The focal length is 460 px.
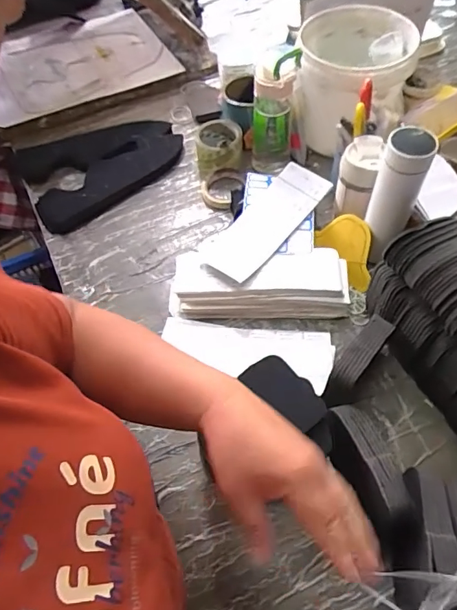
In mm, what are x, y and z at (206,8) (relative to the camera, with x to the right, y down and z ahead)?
(-56, -761, 1183)

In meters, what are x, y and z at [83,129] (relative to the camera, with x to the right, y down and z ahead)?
(-0.313, -0.377, 0.994)

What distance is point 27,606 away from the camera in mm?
238

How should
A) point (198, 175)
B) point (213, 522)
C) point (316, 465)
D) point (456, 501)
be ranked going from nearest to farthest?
point (316, 465), point (456, 501), point (213, 522), point (198, 175)

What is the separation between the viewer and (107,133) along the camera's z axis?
0.966 meters

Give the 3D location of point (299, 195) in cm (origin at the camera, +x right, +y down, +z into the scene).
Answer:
(12.1, -18.8, 78.9)

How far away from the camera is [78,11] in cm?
120.5

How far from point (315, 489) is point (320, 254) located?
0.472 m

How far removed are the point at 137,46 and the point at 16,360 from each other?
105.6cm

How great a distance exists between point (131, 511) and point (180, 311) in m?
0.448

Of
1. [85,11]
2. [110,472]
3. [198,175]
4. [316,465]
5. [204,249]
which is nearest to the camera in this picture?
[110,472]

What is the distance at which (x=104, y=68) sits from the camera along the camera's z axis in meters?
1.075

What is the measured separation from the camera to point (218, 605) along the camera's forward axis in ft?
1.720

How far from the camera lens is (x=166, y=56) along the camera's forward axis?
3.621ft

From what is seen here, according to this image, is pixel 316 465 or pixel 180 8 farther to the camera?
pixel 180 8

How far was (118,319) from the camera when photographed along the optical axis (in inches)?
17.22

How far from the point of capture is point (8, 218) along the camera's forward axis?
1080 mm

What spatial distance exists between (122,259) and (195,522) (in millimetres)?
447

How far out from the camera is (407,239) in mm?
593

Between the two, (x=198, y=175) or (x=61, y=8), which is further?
(x=61, y=8)

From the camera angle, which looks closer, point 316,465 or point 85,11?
point 316,465

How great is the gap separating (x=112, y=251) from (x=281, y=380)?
0.412m

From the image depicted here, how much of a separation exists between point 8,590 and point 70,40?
1227 mm
